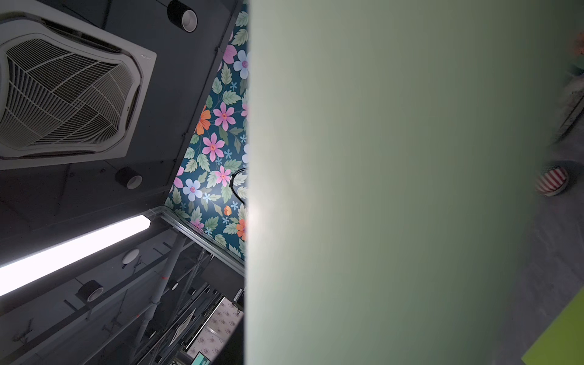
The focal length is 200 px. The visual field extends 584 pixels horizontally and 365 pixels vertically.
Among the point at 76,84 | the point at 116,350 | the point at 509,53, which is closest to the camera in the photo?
the point at 509,53

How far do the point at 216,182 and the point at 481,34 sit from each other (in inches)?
34.46

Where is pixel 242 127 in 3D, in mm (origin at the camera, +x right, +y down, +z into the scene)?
(-220, -177, 769)

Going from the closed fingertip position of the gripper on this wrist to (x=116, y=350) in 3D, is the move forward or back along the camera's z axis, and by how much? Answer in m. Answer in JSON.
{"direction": "back", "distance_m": 0.037}

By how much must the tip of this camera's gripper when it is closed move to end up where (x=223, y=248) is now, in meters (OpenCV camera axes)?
(-0.330, 0.226, 0.764)

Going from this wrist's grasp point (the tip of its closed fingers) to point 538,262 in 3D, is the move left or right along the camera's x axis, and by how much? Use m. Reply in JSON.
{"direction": "right", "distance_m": 0.440}

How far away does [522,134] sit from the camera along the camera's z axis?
0.126 ft

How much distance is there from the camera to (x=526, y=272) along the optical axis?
38.9 cm

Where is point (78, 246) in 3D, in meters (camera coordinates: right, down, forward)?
(-0.612, 0.176, 0.559)

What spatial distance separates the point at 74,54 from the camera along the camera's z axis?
50.99 inches

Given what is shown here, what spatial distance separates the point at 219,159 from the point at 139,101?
64.78 inches

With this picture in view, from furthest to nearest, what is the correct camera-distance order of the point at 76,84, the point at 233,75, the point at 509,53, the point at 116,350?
the point at 76,84 > the point at 233,75 > the point at 116,350 > the point at 509,53

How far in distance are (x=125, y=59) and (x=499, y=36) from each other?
223.2 centimetres

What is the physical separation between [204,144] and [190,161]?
0.093m

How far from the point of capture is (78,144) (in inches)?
62.56

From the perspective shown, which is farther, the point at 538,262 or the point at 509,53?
the point at 538,262

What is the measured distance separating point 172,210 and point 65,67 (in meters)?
1.295

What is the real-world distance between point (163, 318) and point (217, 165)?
0.798 meters

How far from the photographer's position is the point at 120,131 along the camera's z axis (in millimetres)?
1837

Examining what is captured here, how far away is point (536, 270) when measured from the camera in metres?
0.377

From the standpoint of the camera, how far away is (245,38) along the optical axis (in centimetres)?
71.4

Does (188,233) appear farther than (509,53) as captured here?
Yes

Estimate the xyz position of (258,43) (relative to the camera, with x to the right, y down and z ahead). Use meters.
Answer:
(-0.009, -0.027, 0.043)

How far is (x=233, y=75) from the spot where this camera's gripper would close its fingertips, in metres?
0.799

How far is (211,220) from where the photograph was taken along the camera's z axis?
0.854 m

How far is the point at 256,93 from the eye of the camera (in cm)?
4.4

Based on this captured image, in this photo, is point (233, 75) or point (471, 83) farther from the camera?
point (233, 75)
